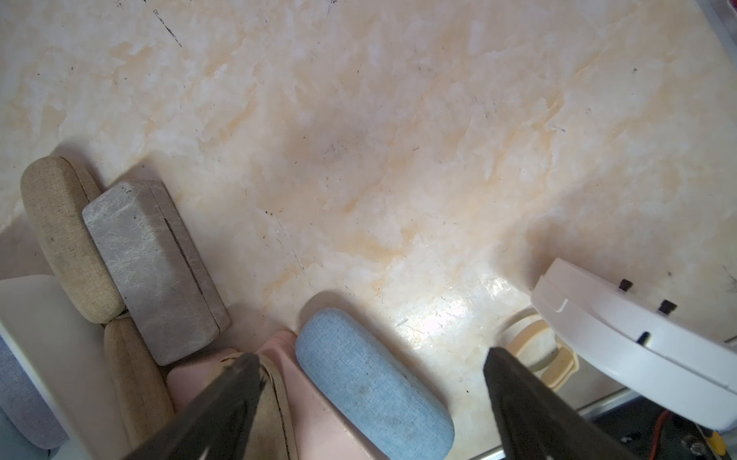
Input: how long is the grey fabric case at (134,224)
(A) 8.8 cm
(B) 4.7 cm
(C) 29.9 cm
(D) 16.2 cm
Output: D
